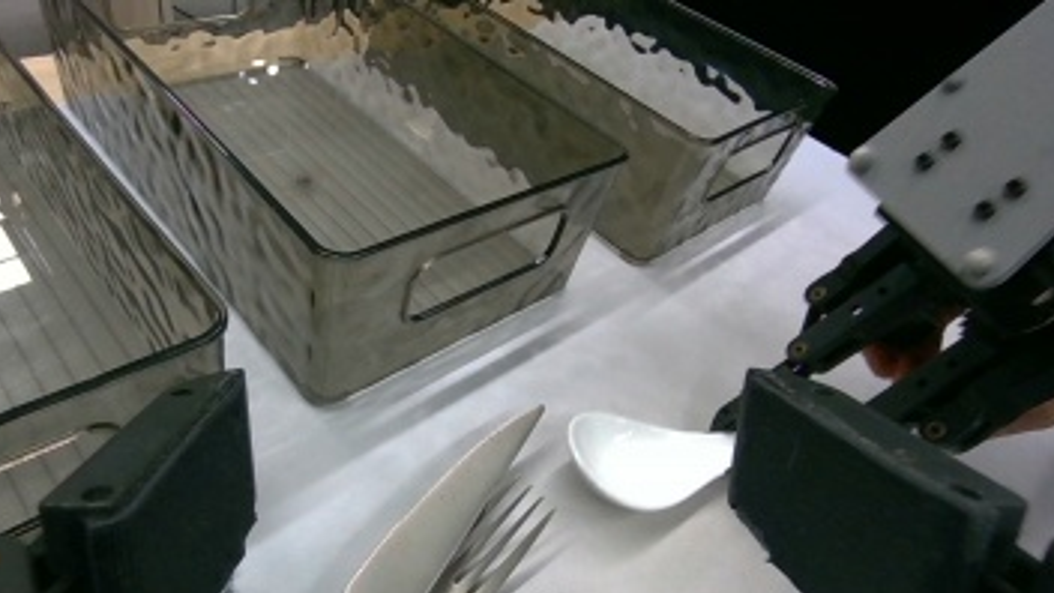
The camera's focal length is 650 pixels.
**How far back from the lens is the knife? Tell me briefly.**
Along the camera's viewing axis, the knife is 19.3 centimeters out.

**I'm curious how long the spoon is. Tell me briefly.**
The overall length of the spoon works out to 5.6 centimeters.

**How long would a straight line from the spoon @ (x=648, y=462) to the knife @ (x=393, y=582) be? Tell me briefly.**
Going straight from the spoon @ (x=648, y=462) to the knife @ (x=393, y=582) covers 11.2 centimeters.

